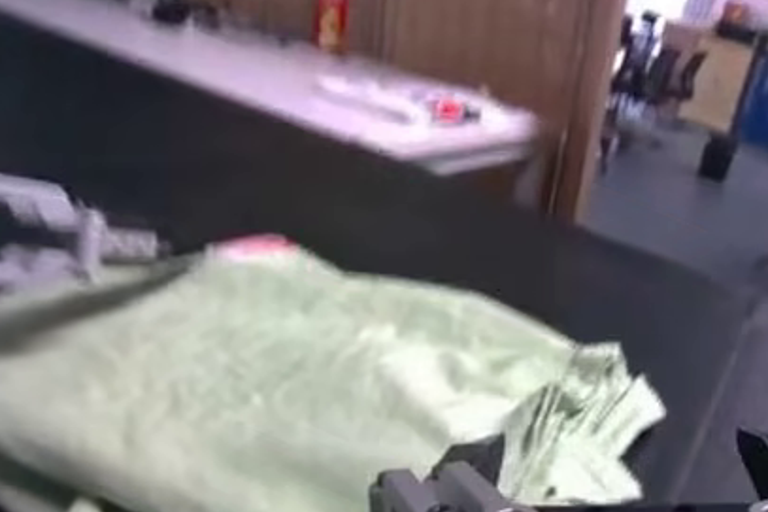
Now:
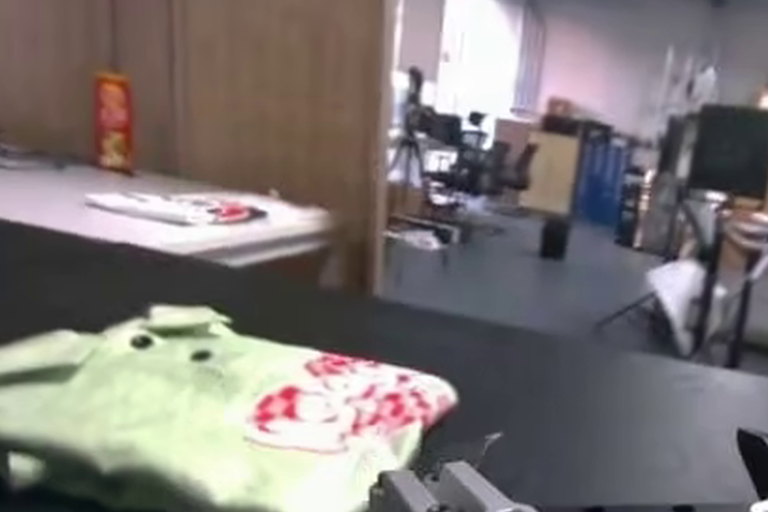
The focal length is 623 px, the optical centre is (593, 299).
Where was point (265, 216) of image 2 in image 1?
[478, 117]
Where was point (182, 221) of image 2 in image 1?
[403, 118]
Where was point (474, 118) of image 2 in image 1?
[647, 18]
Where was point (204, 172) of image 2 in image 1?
[406, 57]
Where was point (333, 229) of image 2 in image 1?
[537, 137]
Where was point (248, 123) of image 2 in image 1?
[455, 9]
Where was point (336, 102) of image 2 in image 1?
out of view
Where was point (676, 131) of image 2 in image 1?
out of view
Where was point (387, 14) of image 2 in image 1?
out of view
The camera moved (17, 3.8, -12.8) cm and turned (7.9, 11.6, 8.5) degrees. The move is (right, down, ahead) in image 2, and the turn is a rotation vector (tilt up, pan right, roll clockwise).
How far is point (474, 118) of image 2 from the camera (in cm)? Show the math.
Same point in image 1: (647, 18)
Lens distortion: small
Corrected for the turn = (647, 18) rotated by (-7.9, -11.6, -8.5) degrees = (487, 118)
Shift in x = 487 - 474 = 13 px
Pixels from centre = 487 - 593 = -106 px
Depth = (focal length * move right - pixels from centre * move ahead) / shift = (623 * 17 - (-106) * (-12.8)) / 13 = (10591 - 1356.8) / 13 = 9234.2 / 13 = 710.3 cm
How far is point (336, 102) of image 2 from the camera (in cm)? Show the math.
Same point in image 1: out of view, so can't triangulate
Depth ~ 156.8 cm
